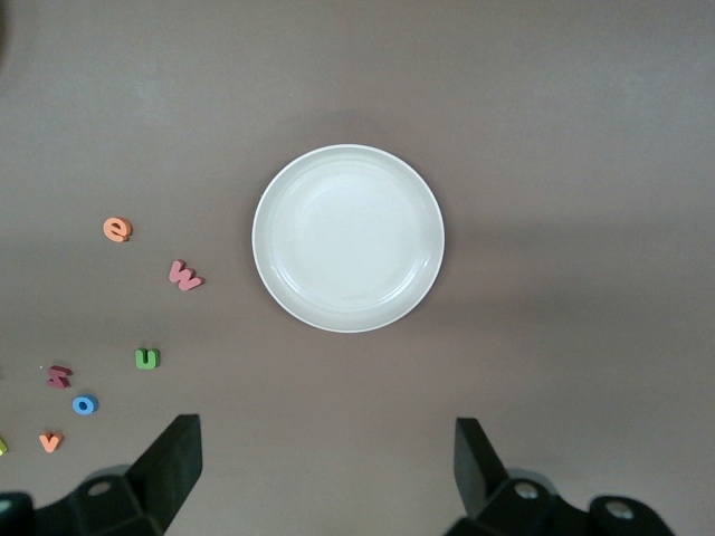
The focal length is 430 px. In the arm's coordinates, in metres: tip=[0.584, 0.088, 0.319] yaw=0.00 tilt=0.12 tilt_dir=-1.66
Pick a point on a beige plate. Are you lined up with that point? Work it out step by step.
Beige plate: at (346, 239)
Spot straight below the gripper: (350, 257)
Offset right in the picture: about -0.003 m
Offset up in the picture: about 0.020 m
Picture right, in the arm's axes = (cos(yaw), sin(yaw)) = (cos(0.00), sin(0.00)) = (1.000, 0.000)
Picture up, in the arm's axes = (-sin(yaw), cos(yaw)) = (0.000, 1.000)
Move = offset right * picture right + offset up * picture up = -0.003 * (1.000, 0.000) + 0.020 * (0.000, 1.000) = (-0.003, 0.020) m
New position = tip + move = (0.584, 0.088) + (-0.003, 0.020) = (0.581, 0.108) m
Distance to move = sqrt((-0.003)^2 + 0.020^2) = 0.02022 m
Lined up (within 0.02 m)? 0.02022 >= 0.02, so no
